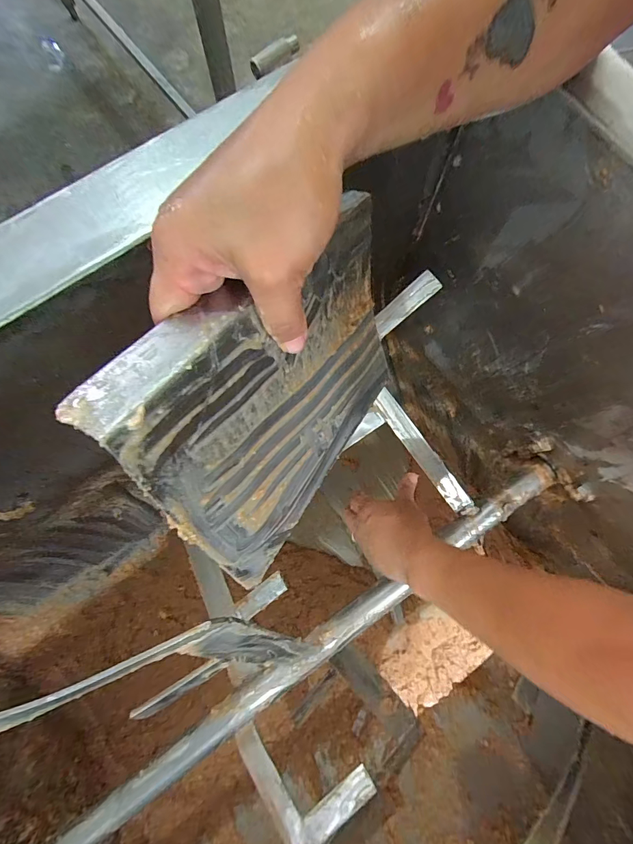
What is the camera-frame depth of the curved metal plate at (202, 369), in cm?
24.1
